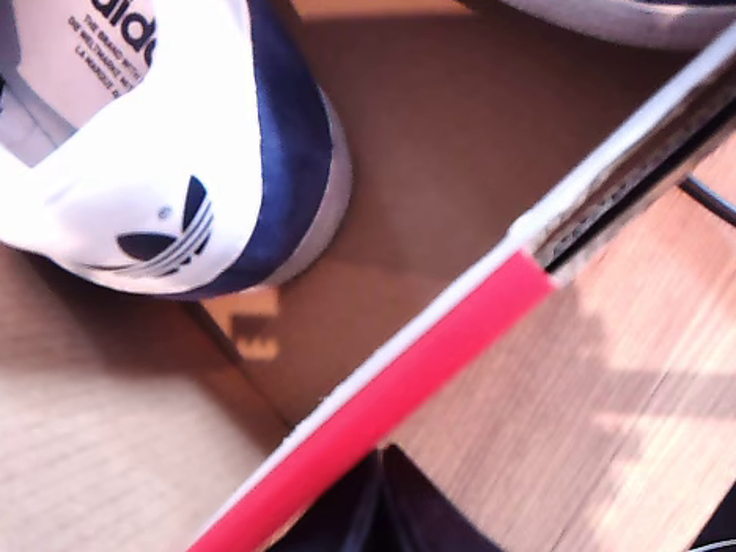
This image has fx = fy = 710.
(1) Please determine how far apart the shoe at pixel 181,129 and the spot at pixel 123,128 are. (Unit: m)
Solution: 0.01m or so.
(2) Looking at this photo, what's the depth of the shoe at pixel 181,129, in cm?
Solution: That's 13cm.
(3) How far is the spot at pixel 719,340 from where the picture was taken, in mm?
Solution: Around 180mm.
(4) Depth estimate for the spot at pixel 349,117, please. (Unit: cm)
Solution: It's about 20cm away.
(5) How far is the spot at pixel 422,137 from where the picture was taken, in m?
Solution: Roughly 0.20m from the viewpoint.
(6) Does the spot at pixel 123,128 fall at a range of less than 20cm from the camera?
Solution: Yep
